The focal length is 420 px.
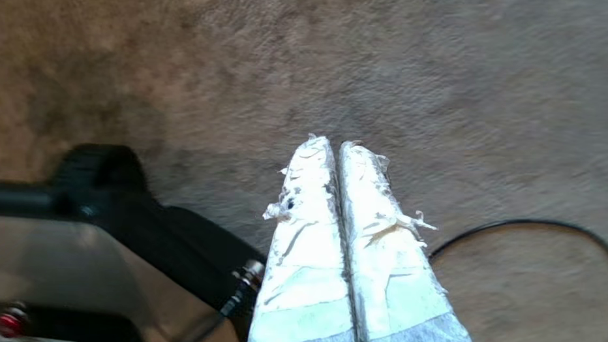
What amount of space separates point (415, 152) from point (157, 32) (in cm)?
37.0

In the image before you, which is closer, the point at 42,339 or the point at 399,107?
the point at 42,339

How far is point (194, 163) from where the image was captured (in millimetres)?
598

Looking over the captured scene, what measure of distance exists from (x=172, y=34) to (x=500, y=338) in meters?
0.657

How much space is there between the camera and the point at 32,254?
383 mm

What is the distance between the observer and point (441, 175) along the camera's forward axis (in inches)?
22.26

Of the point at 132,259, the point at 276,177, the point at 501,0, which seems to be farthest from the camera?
the point at 276,177

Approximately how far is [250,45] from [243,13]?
0.127 feet

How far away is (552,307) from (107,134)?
702mm

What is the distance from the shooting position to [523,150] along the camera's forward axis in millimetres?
544

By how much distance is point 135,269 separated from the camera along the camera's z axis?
385mm

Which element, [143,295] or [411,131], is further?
[411,131]

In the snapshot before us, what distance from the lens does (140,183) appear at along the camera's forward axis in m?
0.590

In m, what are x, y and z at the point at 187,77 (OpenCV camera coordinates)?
(-0.155, -0.124, 0.556)

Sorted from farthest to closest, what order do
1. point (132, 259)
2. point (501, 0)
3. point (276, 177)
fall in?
point (276, 177)
point (501, 0)
point (132, 259)

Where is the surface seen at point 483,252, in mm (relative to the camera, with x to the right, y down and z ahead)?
(256, 116, 600)

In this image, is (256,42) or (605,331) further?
(605,331)

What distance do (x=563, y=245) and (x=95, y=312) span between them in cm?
59.8

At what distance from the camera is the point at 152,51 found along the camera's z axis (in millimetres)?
550

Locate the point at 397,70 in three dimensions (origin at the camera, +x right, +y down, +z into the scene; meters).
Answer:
(0.115, -0.125, 0.524)

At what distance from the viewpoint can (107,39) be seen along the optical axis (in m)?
0.552

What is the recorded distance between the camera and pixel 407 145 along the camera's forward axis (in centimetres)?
55.6

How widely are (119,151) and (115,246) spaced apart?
0.212m
